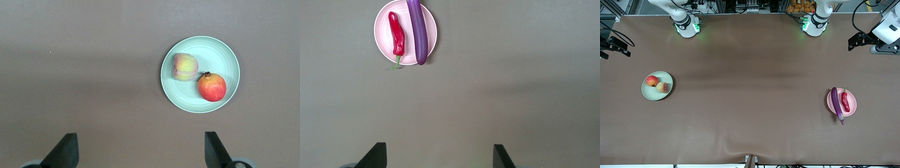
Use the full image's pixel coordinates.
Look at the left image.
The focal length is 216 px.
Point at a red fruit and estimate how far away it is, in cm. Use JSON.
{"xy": [212, 86], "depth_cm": 57.9}
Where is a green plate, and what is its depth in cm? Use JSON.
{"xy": [216, 54], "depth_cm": 62.9}
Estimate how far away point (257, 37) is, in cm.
62.1
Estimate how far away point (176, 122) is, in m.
0.660
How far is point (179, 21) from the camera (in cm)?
62.1
